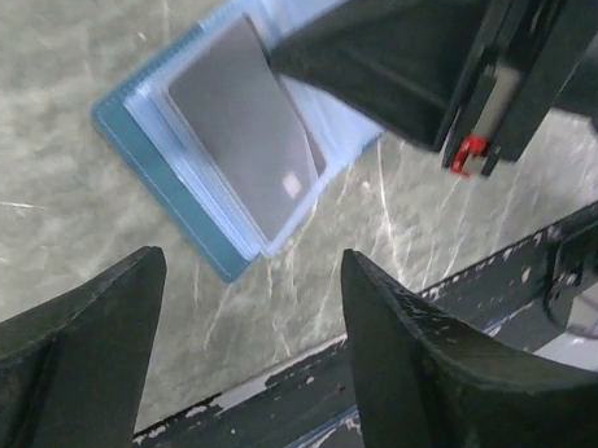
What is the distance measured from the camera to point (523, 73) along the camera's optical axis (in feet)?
0.494

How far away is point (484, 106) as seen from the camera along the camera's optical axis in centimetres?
16.4

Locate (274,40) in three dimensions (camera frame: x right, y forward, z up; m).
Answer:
(-0.011, 0.222, 0.082)

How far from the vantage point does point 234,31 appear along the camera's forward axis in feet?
0.685

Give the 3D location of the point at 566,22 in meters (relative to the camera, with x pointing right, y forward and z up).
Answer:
(0.069, 0.131, 0.052)

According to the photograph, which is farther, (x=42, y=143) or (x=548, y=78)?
(x=42, y=143)

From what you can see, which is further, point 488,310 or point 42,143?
point 488,310

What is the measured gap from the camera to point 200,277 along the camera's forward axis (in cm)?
24.2

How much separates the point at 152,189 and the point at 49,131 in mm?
47

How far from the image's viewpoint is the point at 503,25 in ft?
0.485

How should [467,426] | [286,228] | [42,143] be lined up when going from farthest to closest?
[286,228], [42,143], [467,426]

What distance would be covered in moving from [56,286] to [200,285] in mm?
66

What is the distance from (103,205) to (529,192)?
31.9 cm

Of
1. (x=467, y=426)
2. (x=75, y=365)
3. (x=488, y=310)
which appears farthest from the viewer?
(x=488, y=310)

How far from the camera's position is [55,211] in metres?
0.192

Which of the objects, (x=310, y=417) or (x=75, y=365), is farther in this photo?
(x=310, y=417)

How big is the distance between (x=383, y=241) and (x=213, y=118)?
5.59 inches

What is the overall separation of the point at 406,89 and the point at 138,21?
10.6cm

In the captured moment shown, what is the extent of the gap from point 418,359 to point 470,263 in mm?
311

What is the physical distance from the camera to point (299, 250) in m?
0.274

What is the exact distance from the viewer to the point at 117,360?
0.359ft

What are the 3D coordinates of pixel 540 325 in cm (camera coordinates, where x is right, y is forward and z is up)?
(21.4, 46.7, -9.0)

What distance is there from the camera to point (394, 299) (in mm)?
107
